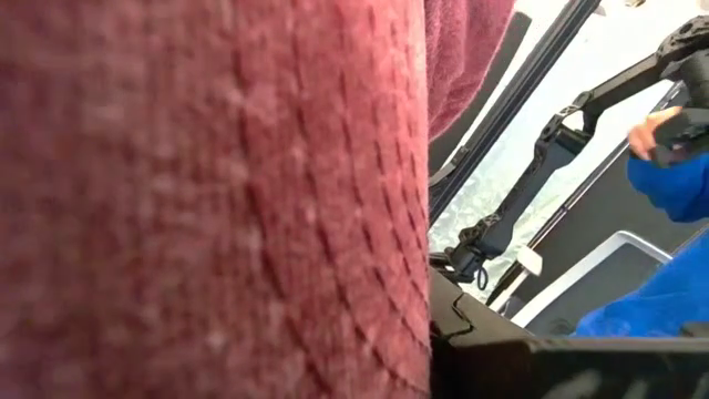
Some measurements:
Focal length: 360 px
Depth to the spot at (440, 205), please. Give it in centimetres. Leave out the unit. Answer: 66
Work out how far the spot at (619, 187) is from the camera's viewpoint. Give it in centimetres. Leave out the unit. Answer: 189
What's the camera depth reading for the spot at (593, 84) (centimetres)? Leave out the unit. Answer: 210
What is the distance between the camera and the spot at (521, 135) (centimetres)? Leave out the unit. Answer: 235
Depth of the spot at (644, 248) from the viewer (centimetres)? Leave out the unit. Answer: 108
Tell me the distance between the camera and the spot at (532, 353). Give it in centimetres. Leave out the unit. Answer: 4
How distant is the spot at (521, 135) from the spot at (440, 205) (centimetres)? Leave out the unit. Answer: 198
